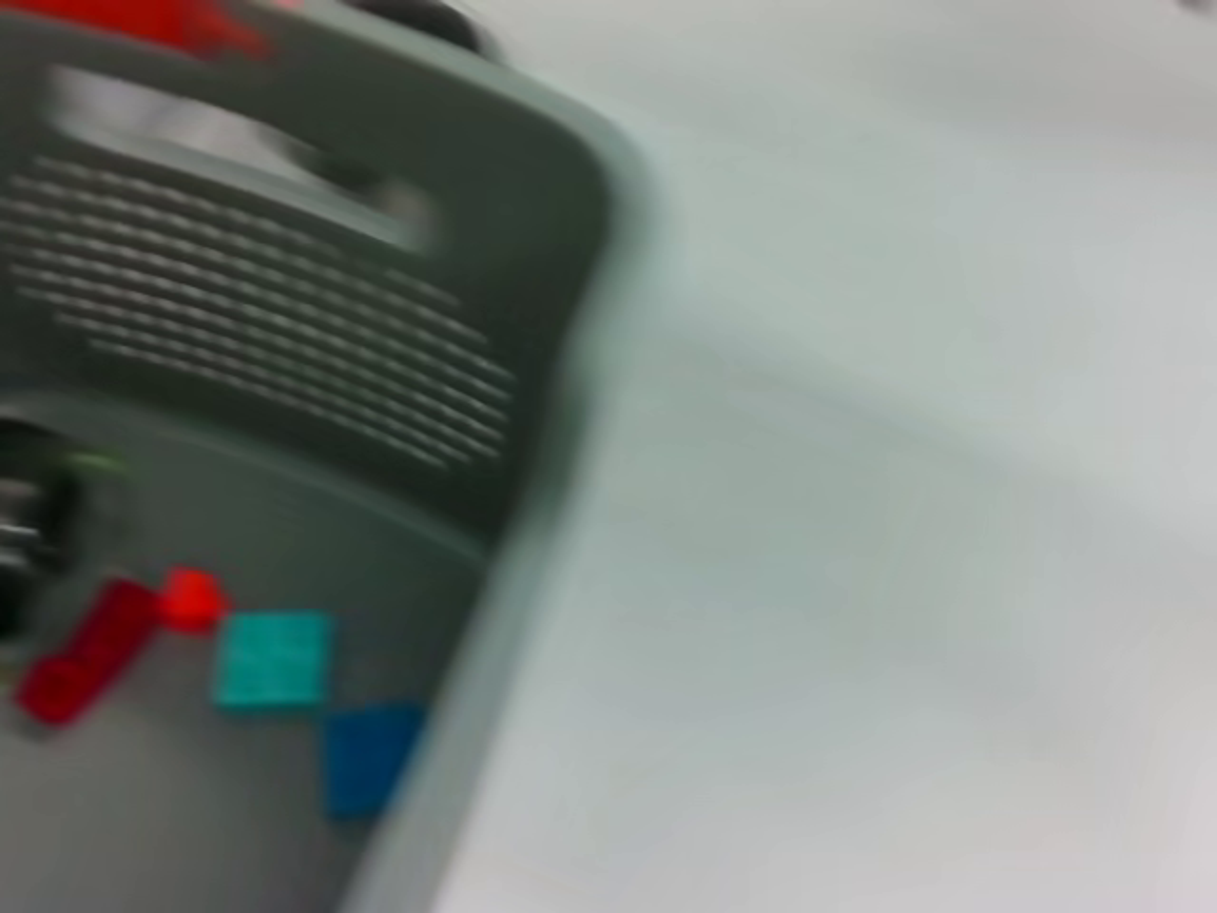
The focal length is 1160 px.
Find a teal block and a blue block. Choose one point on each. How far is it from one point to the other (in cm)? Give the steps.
Teal block: at (272, 659), depth ≈ 37.1 cm
Blue block: at (366, 756), depth ≈ 36.0 cm
Difference in the image plane ≈ 4.3 cm
Depth difference = 37.1 − 36.0 = 1.1 cm
Distance = √(difference in the image plane² + depth difference²) = √(4.3² + 1.1²) = 4.4 cm
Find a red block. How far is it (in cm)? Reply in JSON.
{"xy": [86, 653], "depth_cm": 36.6}
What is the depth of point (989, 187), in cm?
55.3
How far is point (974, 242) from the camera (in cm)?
53.1
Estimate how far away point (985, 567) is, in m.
0.434
